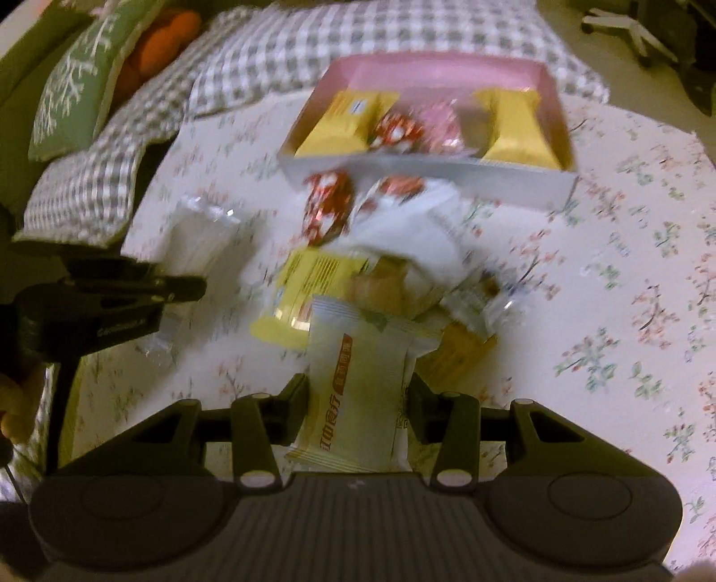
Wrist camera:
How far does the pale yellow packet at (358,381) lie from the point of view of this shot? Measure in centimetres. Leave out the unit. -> 13.5
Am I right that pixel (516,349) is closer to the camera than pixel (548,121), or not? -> yes
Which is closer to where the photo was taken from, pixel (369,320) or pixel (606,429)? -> pixel (369,320)
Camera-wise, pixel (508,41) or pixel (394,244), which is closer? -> pixel (394,244)
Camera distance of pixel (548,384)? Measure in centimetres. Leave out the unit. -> 19.2
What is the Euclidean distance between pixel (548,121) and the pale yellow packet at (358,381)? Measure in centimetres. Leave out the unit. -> 32.3
